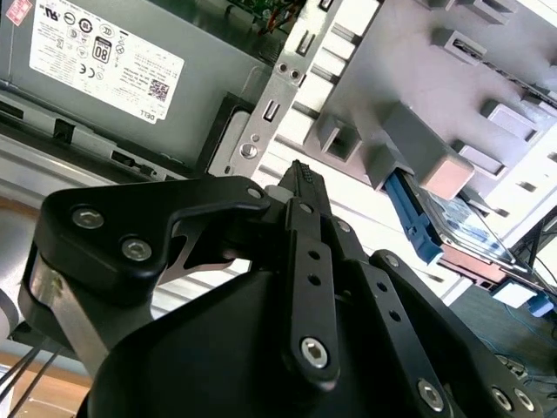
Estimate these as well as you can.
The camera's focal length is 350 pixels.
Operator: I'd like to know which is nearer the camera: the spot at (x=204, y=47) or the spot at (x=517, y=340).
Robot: spot at (x=204, y=47)
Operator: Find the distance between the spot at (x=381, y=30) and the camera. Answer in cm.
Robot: 30.9
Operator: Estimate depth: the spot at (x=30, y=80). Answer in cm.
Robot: 19.3
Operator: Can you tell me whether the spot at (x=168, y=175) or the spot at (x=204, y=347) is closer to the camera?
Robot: spot at (x=204, y=347)
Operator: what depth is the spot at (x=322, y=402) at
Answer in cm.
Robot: 6.2
